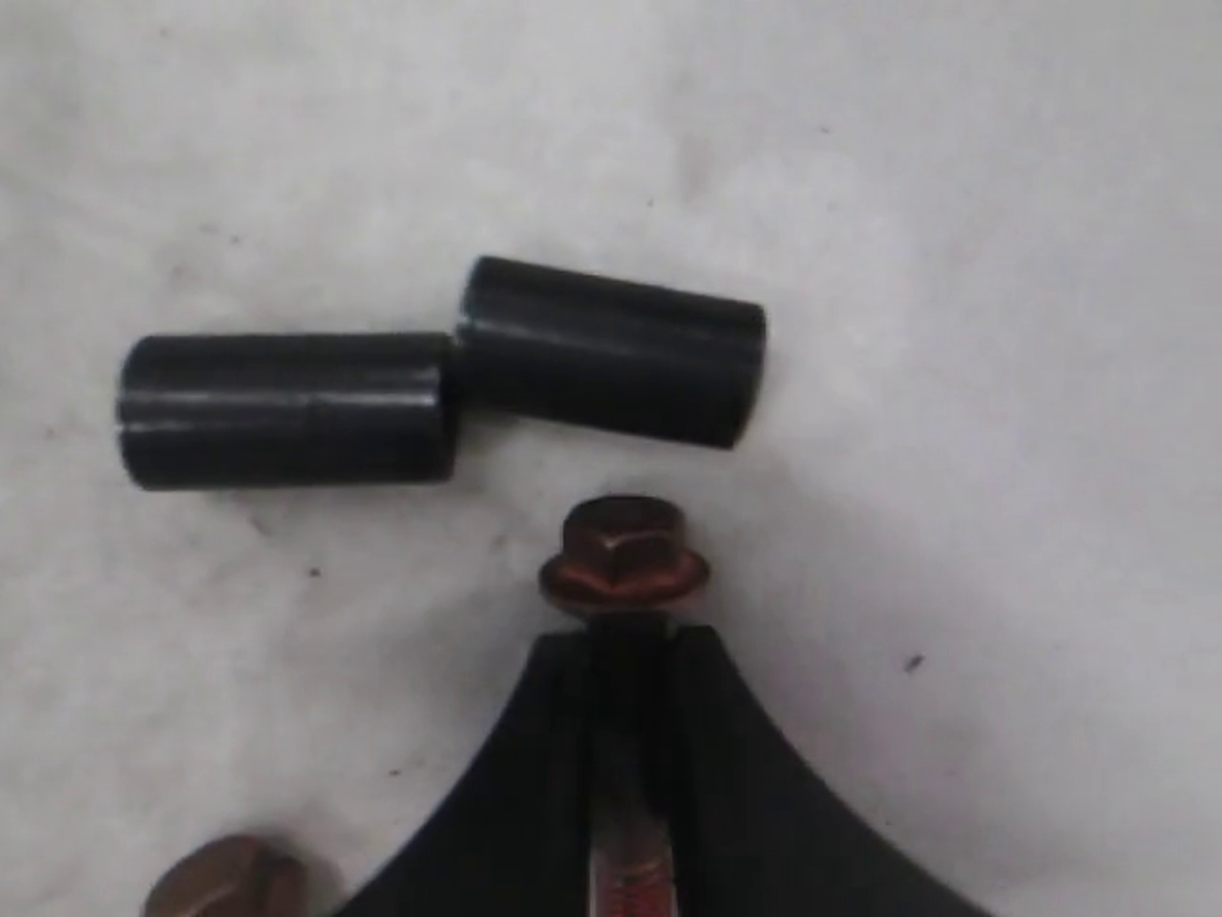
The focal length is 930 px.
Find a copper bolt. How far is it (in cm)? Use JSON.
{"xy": [625, 562], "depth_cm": 9.6}
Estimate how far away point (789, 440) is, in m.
0.104
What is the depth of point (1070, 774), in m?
0.114
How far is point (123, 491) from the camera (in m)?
0.101
